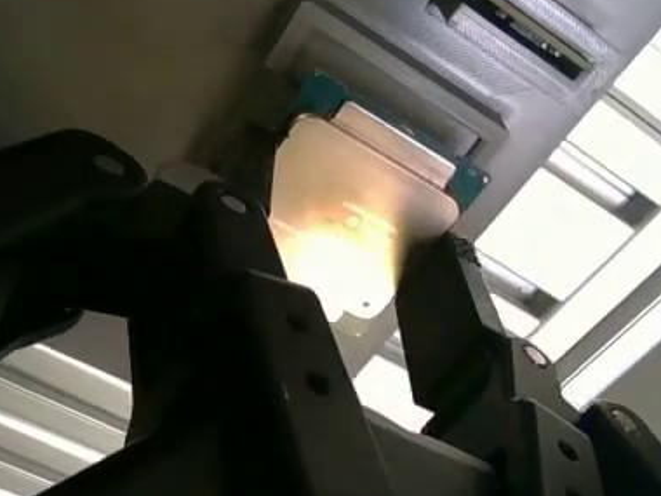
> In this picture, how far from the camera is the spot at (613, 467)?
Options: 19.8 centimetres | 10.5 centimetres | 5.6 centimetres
10.5 centimetres
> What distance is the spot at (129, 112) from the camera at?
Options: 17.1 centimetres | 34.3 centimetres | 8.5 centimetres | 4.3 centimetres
17.1 centimetres
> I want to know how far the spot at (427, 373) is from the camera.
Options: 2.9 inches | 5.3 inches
5.3 inches
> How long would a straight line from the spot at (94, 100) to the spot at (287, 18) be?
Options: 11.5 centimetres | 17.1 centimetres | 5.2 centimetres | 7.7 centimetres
5.2 centimetres
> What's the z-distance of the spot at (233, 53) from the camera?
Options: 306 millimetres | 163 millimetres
163 millimetres
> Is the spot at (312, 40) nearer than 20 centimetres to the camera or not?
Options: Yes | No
Yes
